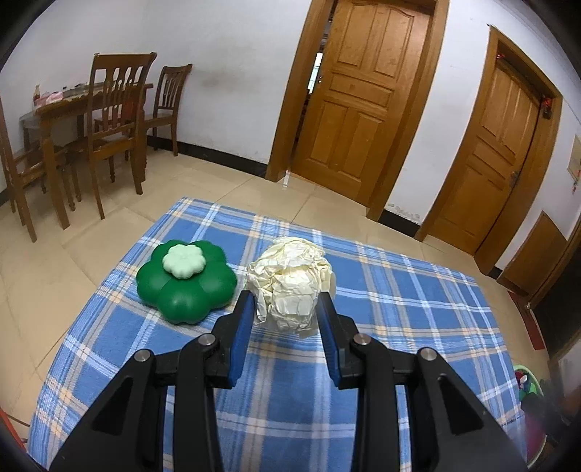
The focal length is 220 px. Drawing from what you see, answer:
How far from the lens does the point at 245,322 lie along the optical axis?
9.4 centimetres

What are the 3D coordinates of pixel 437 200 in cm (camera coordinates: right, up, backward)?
(115.1, 31.2, -142.3)

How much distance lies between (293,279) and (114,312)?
16.9 centimetres

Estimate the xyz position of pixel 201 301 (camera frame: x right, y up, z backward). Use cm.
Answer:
(-7.1, -5.0, -16.9)

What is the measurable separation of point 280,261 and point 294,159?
6.534ft

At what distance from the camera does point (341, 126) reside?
164.1 cm

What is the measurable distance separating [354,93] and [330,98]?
0.210m

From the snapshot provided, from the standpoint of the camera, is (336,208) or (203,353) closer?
(203,353)

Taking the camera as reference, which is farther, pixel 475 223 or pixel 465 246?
pixel 465 246

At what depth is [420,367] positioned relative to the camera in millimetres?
57

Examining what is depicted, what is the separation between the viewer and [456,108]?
3.293ft

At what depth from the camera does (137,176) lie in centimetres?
117.6

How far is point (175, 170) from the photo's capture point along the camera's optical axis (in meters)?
1.616

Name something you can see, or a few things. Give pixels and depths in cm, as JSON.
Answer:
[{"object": "green flower-shaped box", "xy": [185, 285], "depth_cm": 16.9}, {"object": "crumpled paper ball", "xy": [290, 281], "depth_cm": 11.4}, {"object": "blue plaid tablecloth", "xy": [417, 301], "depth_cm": 25.3}]

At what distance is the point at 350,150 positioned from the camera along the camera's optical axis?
5.590ft

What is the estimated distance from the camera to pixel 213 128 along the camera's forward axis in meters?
1.689

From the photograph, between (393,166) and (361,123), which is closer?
(393,166)

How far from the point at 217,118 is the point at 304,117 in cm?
75.7
